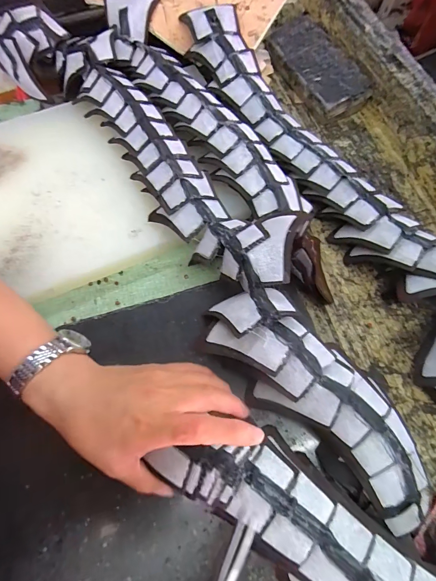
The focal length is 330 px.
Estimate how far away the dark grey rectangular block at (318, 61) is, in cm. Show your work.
Edges: (281, 24), (354, 111)
True size ~ 15.9 cm
Size in pixels = sqrt((354 - 281)**2 + (111 - 24)**2) = 114 px
Distance from the camera = focal length * true size / size in pixels = 330 * 15.9 / 114 = 46.0 cm
